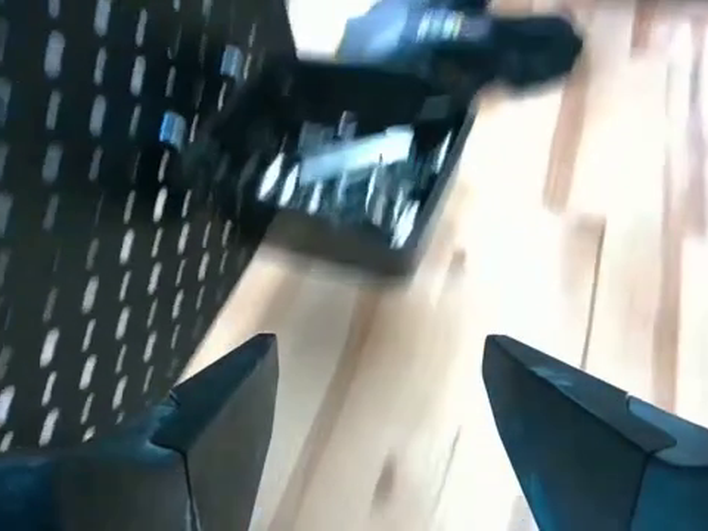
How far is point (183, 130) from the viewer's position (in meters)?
0.217

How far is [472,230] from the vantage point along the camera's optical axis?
0.322 metres

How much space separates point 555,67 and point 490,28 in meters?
0.061

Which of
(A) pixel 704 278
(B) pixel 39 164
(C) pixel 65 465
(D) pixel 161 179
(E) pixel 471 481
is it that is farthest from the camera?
(A) pixel 704 278

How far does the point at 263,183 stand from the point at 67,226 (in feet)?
0.309

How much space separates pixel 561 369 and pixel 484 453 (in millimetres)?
177

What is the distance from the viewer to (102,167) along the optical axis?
181 mm

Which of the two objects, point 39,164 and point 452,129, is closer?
point 39,164

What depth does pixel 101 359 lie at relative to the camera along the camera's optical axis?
0.665ft

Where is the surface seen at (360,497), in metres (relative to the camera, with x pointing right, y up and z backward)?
(0.003, -0.117, -0.238)

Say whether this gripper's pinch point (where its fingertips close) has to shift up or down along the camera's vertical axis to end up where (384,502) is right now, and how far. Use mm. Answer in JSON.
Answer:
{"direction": "down", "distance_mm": 97}

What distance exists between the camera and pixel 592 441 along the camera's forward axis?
6.9cm

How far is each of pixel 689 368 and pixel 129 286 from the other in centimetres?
28.4

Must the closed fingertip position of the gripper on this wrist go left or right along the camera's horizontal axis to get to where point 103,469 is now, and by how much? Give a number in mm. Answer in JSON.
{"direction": "left", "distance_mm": 29}

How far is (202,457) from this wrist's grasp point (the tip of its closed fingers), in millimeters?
55

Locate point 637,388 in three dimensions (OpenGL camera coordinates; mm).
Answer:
(148, -64, -251)

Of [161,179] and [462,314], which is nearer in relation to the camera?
[161,179]

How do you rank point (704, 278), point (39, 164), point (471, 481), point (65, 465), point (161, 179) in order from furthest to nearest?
point (704, 278) > point (471, 481) > point (161, 179) > point (39, 164) > point (65, 465)

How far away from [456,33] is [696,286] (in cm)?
25.8

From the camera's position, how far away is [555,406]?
78 mm

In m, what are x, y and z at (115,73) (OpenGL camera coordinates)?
(-0.090, 0.072, -0.176)

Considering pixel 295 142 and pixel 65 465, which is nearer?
pixel 65 465

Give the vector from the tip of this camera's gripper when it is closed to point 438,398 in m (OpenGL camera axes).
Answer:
(0.039, -0.053, -0.152)

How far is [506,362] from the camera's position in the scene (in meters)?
0.094

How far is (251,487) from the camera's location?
0.279ft

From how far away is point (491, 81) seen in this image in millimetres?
393

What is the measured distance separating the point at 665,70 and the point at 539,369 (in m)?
0.405
